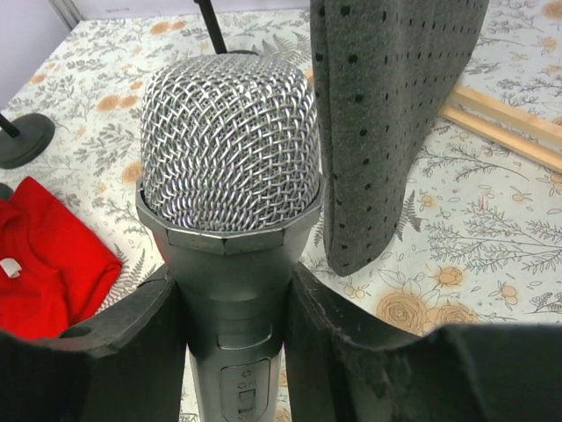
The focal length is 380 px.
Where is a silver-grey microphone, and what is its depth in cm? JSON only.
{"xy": [229, 195], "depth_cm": 8.6}
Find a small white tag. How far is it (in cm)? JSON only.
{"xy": [10, 265], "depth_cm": 44.8}
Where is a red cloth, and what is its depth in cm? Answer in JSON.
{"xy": [25, 229], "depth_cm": 48.3}
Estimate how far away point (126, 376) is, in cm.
6.3
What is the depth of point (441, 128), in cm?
41.9
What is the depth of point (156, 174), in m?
0.09
